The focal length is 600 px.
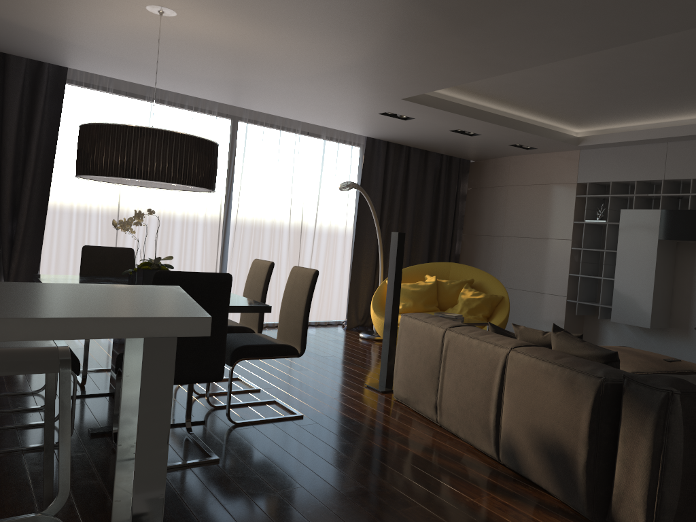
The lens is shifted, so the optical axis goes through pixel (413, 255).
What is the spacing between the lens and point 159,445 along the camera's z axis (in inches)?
47.1

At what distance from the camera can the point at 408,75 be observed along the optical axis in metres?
4.68

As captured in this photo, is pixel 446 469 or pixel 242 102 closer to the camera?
pixel 446 469

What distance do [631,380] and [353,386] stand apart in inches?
106

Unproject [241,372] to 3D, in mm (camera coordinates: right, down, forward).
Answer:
(-1430, 978, 4964)

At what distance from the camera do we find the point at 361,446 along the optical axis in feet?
11.3

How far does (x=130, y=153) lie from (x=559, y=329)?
8.55ft

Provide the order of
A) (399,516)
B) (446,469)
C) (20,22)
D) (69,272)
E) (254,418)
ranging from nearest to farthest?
(399,516)
(446,469)
(254,418)
(20,22)
(69,272)

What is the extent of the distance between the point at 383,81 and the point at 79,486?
3.59m

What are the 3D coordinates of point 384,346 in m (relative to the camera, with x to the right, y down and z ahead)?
(-0.24, 0.74, 4.84)

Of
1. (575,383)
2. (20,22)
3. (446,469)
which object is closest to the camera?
(575,383)

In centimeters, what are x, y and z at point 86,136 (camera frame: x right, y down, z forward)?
(-186, -67, 341)

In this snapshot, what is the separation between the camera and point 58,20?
408 cm

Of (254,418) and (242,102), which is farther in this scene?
(242,102)

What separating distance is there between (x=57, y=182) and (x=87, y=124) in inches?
111

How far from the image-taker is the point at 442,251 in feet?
29.4

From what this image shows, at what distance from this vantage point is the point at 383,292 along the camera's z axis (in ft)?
22.2

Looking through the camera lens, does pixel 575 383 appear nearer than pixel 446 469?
Yes

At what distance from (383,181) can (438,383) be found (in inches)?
176

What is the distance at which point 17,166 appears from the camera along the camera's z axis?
5448 millimetres

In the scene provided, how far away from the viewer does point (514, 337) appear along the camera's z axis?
3.85 metres

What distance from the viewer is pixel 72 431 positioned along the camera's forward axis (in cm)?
309

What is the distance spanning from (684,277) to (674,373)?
231 cm
